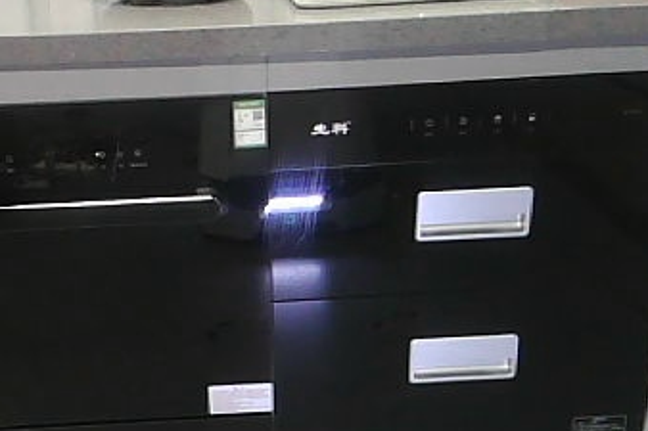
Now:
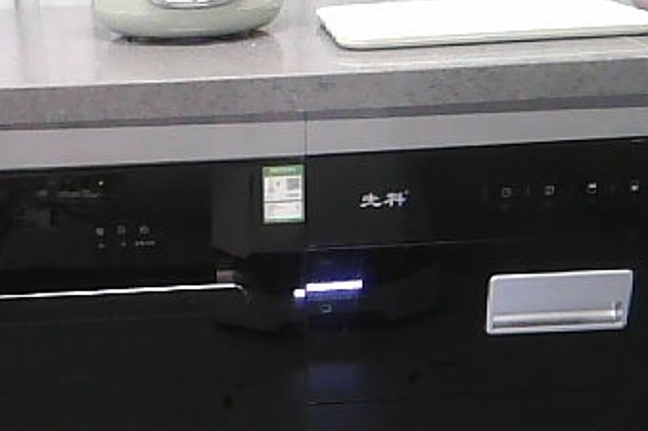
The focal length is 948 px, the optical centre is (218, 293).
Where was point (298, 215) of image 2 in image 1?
[262, 141]
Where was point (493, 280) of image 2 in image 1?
[420, 196]
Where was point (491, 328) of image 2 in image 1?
[420, 236]
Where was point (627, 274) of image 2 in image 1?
[528, 191]
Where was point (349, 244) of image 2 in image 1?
[304, 166]
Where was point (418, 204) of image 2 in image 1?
[358, 132]
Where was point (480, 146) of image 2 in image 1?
[407, 84]
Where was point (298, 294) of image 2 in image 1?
[263, 207]
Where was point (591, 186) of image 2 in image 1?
[497, 118]
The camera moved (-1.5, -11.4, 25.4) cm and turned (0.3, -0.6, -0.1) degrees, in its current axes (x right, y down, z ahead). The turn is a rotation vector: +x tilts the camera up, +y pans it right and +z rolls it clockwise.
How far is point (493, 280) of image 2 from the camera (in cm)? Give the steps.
Match in image 1: (420, 196)
Lens distortion: small
Corrected for the turn = (420, 196) rotated by (-0.3, 0.6, 0.1) degrees = (430, 201)
Disparity in y = 201 - 280 = -79 px
Pixels from centre = 201 - 293 = -92 px
Depth = (focal length * move down - pixels from centre * move ahead) / disparity = (948 * (-11.4) - (-92) * 25.4) / (-79) = (-10807.2 - (-2336.8)) / (-79) = -8470.4 / (-79) = 107.2 cm
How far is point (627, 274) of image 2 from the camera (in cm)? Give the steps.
Match in image 1: (528, 191)
Lens distortion: small
Corrected for the turn = (528, 191) rotated by (-0.3, 0.6, 0.1) degrees = (539, 196)
Disparity in x = 539 - 627 = -88 px
Pixels from centre = 539 - 218 = 321 px
Depth = (focal length * move right - pixels from centre * move ahead) / disparity = (948 * (-1.5) - 321 * 25.4) / (-88) = (-1422 - 8153.4) / (-88) = -9575.4 / (-88) = 108.8 cm
